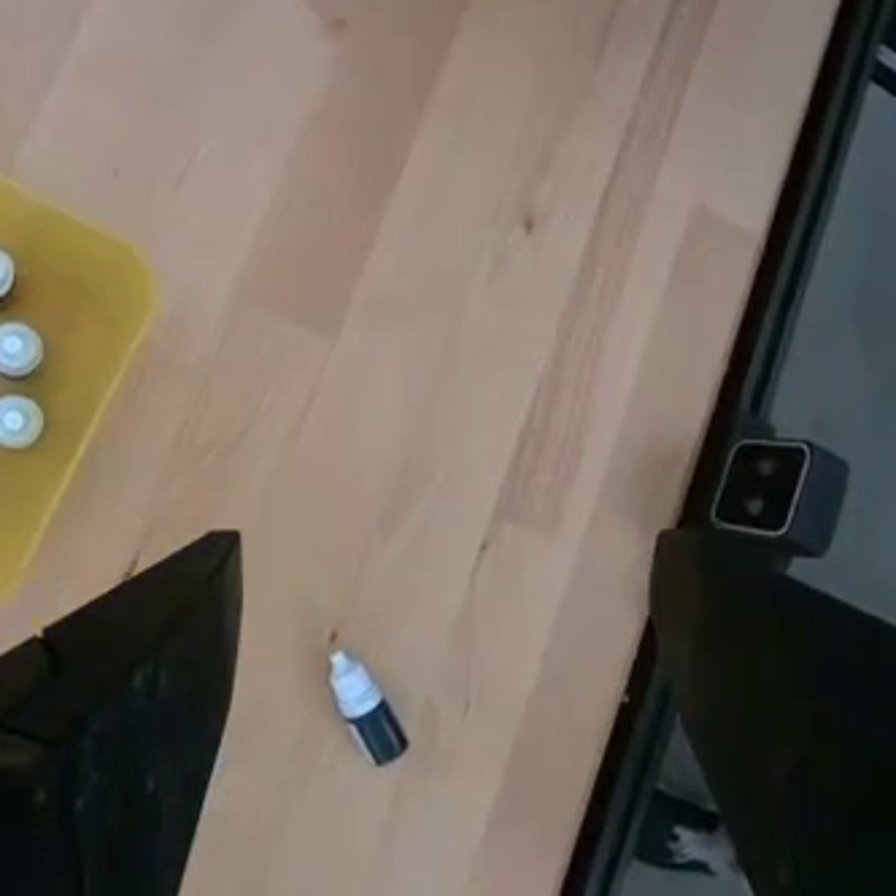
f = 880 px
Question: As a diptych made by cutting this image in two, which panel shows the white cap near 14,414, left or right?
Answer: left

Question: Does the white cap near 14,414 appear somewhere other than left of the photo's centre?
Answer: no

